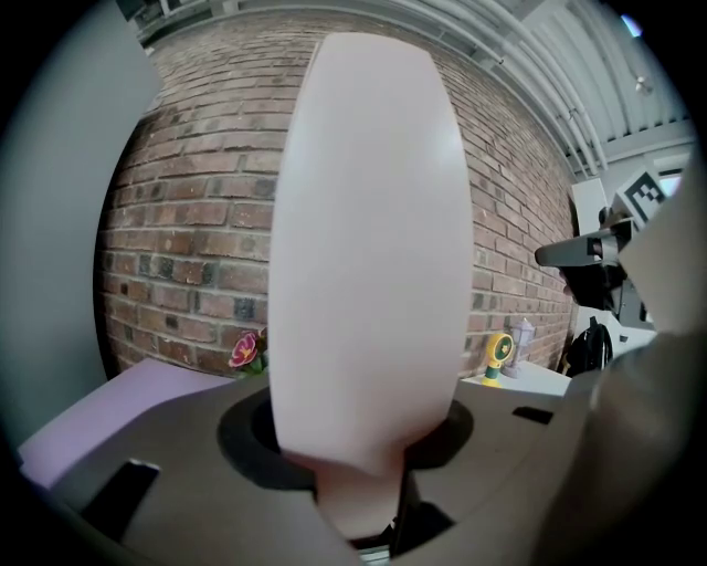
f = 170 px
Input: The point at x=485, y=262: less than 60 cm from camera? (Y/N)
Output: Y
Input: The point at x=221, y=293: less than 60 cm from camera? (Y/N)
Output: Y
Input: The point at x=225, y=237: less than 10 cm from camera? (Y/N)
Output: N
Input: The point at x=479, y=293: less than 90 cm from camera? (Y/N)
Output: Y
